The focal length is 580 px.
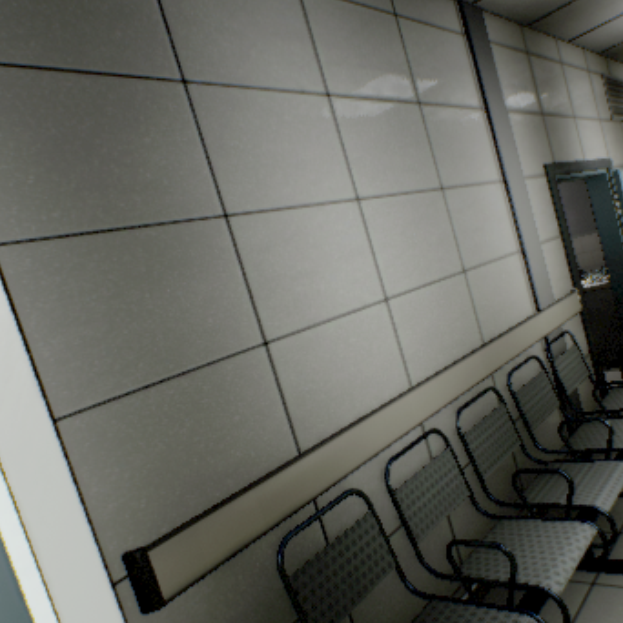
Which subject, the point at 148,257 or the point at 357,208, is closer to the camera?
the point at 148,257

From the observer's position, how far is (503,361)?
3417 mm

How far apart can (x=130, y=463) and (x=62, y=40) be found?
1.29 m

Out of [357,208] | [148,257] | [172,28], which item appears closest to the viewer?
[148,257]

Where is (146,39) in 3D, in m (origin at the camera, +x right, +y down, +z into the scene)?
(-0.55, -0.91, 2.09)

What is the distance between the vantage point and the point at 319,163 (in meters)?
2.62

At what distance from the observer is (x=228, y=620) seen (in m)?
1.84

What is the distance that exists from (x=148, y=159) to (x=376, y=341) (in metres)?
1.25

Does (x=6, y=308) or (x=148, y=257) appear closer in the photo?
(x=6, y=308)

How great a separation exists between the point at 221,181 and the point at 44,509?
126 centimetres

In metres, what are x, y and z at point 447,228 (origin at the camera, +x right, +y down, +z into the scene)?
(0.78, -0.46, 3.33)

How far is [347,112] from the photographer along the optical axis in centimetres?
284

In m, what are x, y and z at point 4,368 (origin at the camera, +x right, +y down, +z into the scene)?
(-0.78, 0.15, 1.52)

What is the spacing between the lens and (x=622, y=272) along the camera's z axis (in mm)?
5851

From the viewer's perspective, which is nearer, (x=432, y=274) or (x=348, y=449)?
(x=348, y=449)

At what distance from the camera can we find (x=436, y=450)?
284 centimetres

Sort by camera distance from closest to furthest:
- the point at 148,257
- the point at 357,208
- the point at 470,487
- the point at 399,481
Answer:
the point at 148,257 < the point at 399,481 < the point at 357,208 < the point at 470,487

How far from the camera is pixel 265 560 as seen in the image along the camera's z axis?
1.98 m

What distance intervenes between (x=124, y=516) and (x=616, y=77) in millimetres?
7253

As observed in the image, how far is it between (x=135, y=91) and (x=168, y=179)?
0.96 feet

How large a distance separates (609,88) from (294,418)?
6015 millimetres

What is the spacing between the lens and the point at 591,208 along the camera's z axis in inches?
242

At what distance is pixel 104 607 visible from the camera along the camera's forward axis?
1.55 m
